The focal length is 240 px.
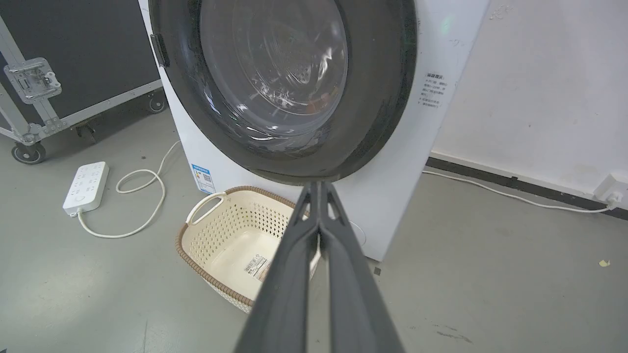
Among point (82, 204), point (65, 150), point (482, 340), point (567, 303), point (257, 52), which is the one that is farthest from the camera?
point (65, 150)

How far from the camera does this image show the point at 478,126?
831 millimetres

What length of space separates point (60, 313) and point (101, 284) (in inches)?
3.68

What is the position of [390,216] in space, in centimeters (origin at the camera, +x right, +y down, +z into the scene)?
(16.4, 9.1, 51.4)

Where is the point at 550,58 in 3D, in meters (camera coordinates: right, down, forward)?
(0.678, -0.332, 0.650)

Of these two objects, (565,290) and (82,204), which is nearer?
(565,290)

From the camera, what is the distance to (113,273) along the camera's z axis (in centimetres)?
59.5

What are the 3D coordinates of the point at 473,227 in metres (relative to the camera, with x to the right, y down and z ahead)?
(0.511, 0.169, 0.759)

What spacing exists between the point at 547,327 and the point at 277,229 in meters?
0.697

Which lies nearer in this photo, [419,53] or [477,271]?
[419,53]

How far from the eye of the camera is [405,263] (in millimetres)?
657

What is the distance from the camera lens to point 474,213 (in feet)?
2.641

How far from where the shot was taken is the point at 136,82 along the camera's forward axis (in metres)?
1.090

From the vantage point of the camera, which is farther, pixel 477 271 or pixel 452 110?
pixel 452 110

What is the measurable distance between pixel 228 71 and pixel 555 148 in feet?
3.373

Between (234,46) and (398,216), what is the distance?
476mm

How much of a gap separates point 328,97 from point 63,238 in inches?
33.78

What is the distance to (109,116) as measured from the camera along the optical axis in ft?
4.130

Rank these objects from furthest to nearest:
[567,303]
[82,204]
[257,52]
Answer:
[82,204]
[567,303]
[257,52]

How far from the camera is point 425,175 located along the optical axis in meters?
0.950

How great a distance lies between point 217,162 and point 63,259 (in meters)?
0.493

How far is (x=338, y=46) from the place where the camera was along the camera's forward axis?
0.384 meters

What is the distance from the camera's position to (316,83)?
1.455ft
